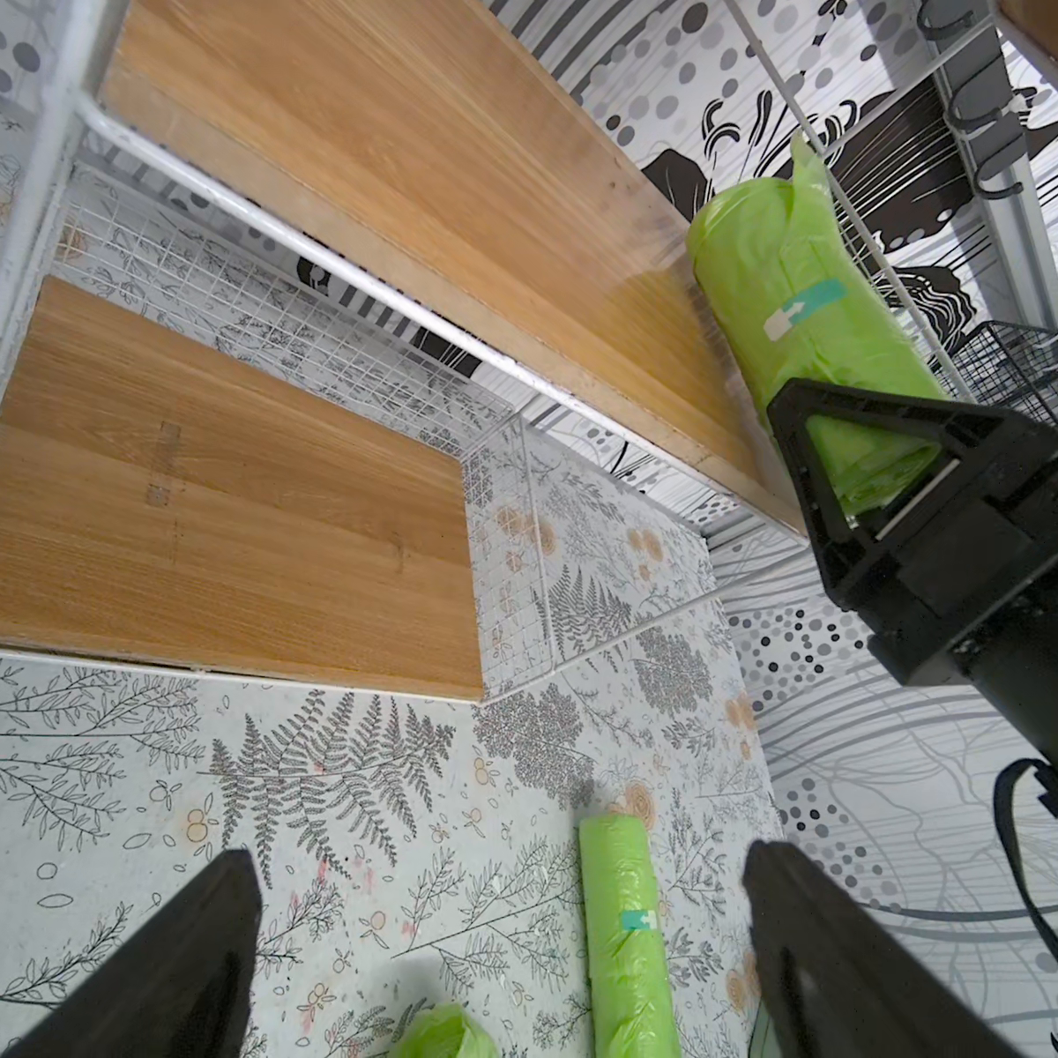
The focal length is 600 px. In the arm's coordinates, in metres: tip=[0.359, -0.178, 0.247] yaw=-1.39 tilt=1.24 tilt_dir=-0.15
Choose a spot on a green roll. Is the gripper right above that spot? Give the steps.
Green roll: pixel (619, 879)
Spot straight below the gripper: (79, 951)
Offset right in the image ≈ 0.305 m
Offset up in the image ≈ 0.048 m
Image right, in the arm's axes = (cos(yaw), sin(yaw)) = (cos(-1.39), sin(-1.39)) = (0.180, -0.984)
Image up, in the arm's axes = (-sin(yaw), cos(yaw)) = (0.984, 0.180)
Move = offset right · image right + offset up · image up = 0.305 · (0.180, -0.984) + 0.048 · (0.984, 0.180) = (0.102, -0.291) m
Goal = tip + move = (0.359, -0.178) + (0.102, -0.291) = (0.461, -0.469) m
Length of the move = √(0.102² + (-0.291)²) = 0.308 m
Lined up (within 0.02 m)? 0.308 ≥ 0.02, so no
